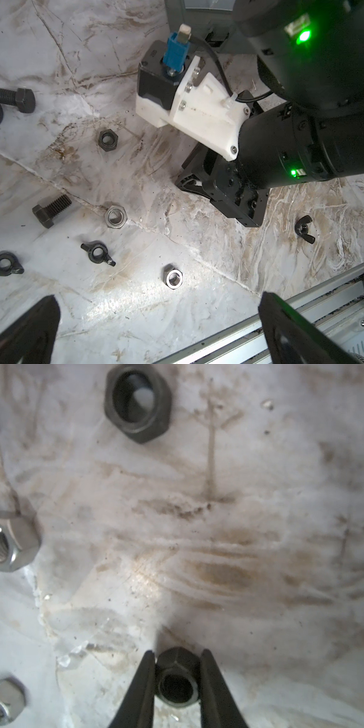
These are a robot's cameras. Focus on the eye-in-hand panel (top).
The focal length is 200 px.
Q1. Is the silver nut near (172, 279) beyond where the jaws end up after a 20 cm advance along their pointing direction? Write 1 for yes and 0 for no.
A1. 0

Q2. do i go right to grab the silver nut near (172, 279)? Write 1 for yes and 0 for no.
A2. 1

